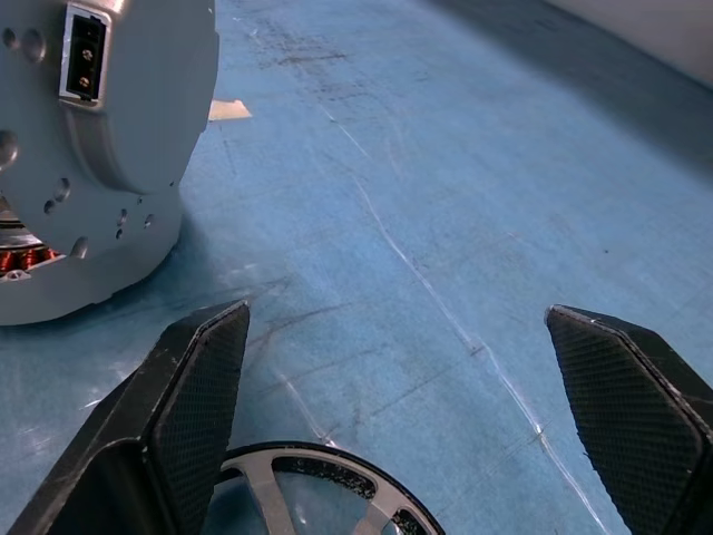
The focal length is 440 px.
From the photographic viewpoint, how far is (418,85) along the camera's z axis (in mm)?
315

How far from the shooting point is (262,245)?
0.616 ft

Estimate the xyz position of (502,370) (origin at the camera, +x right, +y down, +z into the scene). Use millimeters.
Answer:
(58, 39, 169)

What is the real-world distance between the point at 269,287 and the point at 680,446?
0.138 m

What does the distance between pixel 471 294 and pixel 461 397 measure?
0.050m

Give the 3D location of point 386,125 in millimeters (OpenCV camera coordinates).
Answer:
(22, -88, 270)

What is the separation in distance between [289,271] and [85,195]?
0.273 feet

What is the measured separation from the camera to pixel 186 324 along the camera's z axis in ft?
0.261

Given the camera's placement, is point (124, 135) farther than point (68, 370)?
No

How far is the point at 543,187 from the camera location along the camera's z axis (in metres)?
0.258

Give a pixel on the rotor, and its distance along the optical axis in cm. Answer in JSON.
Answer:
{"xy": [323, 489], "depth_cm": 12.9}

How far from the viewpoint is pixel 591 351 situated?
87 mm

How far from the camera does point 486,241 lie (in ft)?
0.711

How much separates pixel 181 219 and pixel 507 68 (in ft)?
1.032

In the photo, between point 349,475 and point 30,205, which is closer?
point 30,205

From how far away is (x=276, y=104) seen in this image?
0.262 meters

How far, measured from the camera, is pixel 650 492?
0.226 feet
